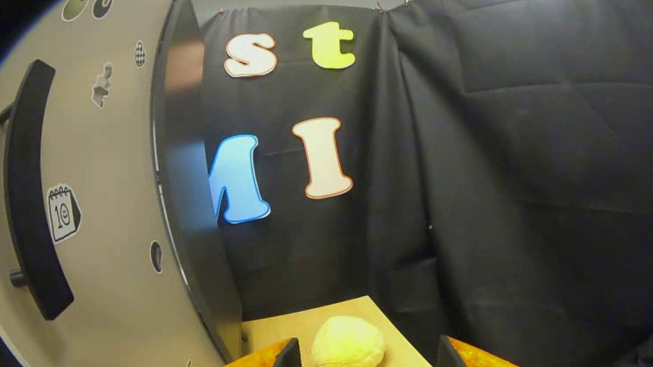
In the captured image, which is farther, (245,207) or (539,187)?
(245,207)

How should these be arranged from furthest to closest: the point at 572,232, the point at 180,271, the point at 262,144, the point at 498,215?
the point at 262,144
the point at 498,215
the point at 572,232
the point at 180,271

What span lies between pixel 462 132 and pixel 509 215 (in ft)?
1.00

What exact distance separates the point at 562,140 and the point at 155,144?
77.3 centimetres

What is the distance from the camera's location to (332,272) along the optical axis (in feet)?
2.88

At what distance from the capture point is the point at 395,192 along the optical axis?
2.987 feet

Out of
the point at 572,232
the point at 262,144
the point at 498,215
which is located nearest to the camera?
the point at 572,232

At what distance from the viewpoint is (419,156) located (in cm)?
88.3

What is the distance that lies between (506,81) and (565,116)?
199mm

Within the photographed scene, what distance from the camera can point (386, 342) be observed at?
0.50 metres

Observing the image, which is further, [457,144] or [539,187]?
[457,144]

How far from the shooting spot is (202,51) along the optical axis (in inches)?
22.10

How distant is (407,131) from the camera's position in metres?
0.92

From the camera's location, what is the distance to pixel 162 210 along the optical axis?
31.9 centimetres

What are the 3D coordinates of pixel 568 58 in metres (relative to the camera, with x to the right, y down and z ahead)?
(0.547, -0.391, 0.421)

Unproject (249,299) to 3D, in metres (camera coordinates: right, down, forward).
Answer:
(-0.255, 0.396, 0.785)

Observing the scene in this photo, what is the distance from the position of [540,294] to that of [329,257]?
2.150ft

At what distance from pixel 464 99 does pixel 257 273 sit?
862mm

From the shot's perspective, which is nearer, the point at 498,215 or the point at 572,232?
the point at 572,232

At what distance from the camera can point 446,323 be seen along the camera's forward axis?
0.76 m

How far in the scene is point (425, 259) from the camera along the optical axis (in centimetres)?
85.8

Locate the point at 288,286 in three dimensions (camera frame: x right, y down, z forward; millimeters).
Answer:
(-129, 369, 835)

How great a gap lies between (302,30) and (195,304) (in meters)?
1.07
